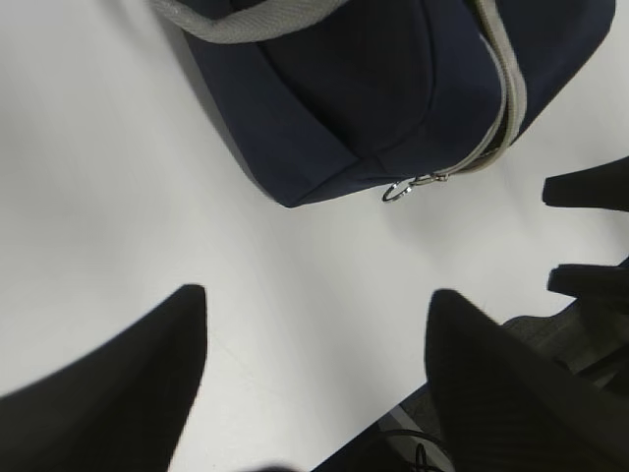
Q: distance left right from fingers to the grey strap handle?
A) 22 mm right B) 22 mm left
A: B) 22 mm left
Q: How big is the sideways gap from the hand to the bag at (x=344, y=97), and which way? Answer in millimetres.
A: 10 mm right
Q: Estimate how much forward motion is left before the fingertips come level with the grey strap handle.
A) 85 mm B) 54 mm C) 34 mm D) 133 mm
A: D) 133 mm
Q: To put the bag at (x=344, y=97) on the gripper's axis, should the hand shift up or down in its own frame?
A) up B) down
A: A) up
